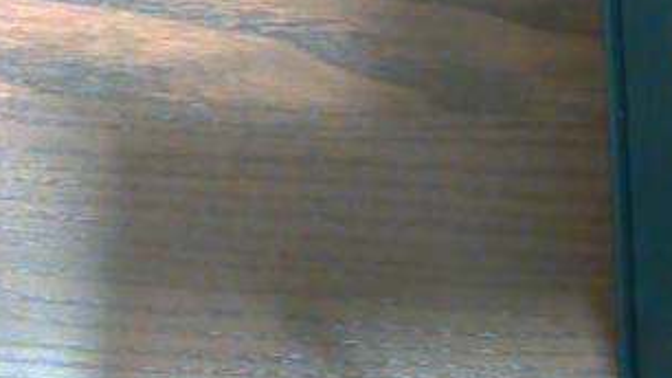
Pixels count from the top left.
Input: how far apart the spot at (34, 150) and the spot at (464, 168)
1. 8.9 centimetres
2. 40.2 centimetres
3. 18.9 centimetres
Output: 1
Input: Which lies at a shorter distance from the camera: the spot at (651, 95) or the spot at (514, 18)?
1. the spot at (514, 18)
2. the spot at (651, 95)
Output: 2
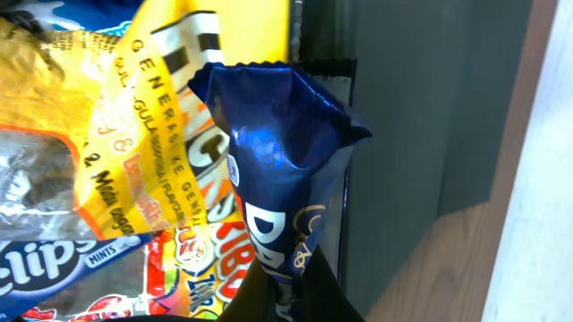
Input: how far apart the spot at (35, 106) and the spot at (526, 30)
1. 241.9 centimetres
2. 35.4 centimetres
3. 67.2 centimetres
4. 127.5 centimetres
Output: 2
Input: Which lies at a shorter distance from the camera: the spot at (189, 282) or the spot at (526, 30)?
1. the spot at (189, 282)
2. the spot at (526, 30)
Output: 1
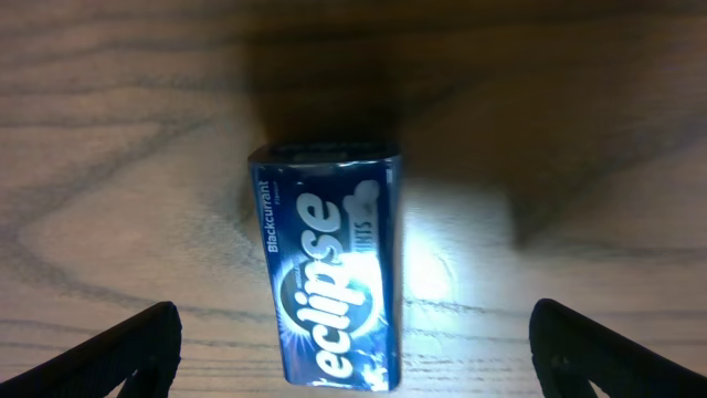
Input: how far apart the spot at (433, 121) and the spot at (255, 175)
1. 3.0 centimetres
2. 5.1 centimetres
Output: 2
